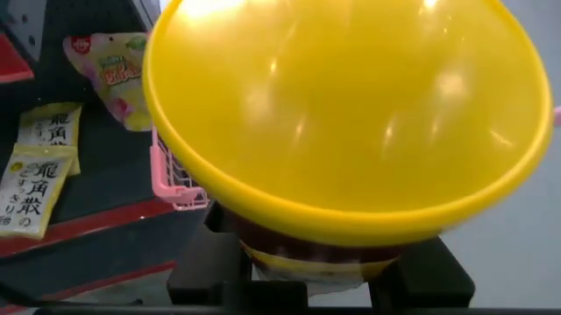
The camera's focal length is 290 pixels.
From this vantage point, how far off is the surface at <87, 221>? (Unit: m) 0.585 m.
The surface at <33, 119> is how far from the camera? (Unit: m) 0.645 m.
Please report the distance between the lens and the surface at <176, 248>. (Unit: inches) 36.4 in.
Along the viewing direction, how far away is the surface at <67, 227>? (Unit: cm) 57.9 cm.
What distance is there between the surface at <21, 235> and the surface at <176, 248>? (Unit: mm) 437 mm.
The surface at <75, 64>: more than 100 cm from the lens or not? No.
